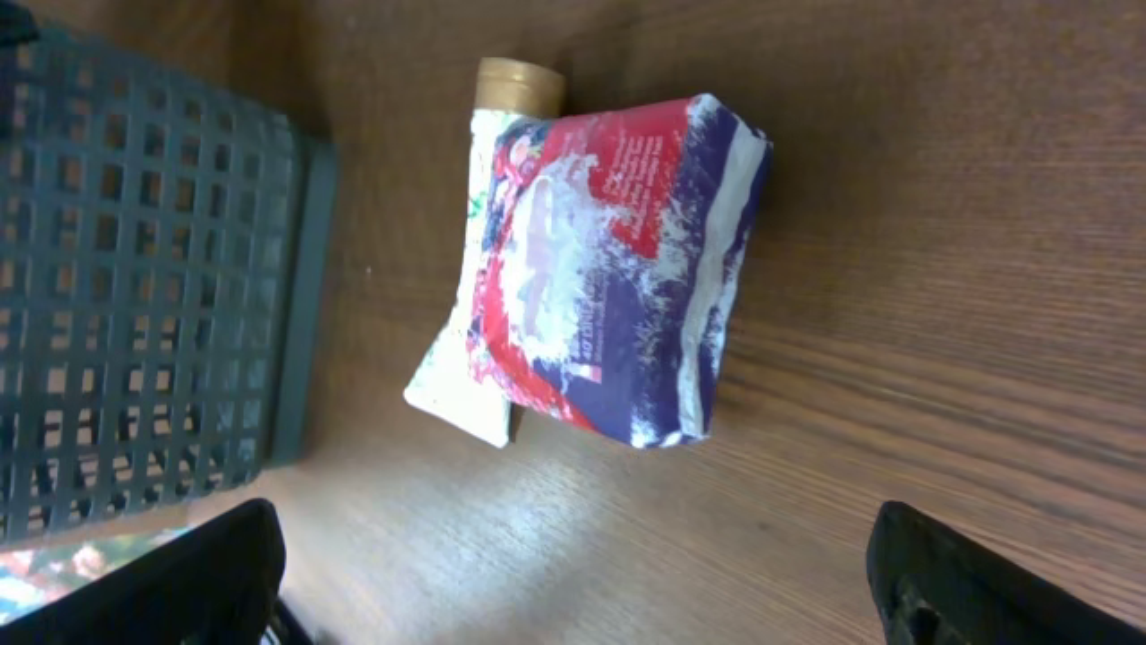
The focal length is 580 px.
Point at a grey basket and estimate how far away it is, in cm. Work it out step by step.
Location: (169, 181)
Edges: (167, 68), (167, 502)
Size in the image = 502 − 68 = 434 px
Physical size ≈ 34.4 cm
Depth = focal length × physical size ÷ size in the image = 580 × 34.4 ÷ 434 = 46.0 cm
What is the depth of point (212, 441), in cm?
49.3
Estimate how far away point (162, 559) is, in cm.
7.2
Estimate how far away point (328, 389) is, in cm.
52.4
